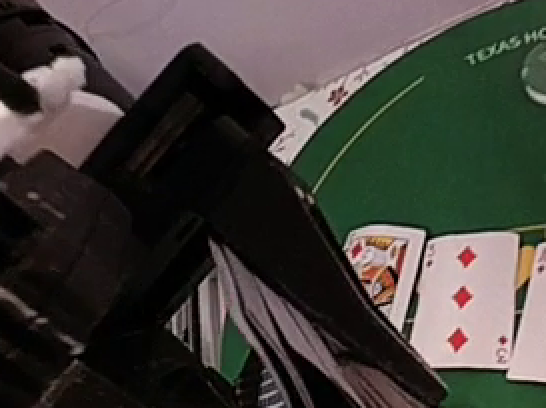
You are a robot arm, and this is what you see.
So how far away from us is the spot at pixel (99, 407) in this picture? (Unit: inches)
6.0 inches

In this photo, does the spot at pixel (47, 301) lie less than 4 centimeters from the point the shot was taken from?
No

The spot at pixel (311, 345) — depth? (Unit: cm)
14.4 centimeters

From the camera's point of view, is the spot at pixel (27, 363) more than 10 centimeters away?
No

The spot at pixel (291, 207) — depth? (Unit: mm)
150 millimeters

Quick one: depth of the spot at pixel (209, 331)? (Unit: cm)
46.8 centimeters

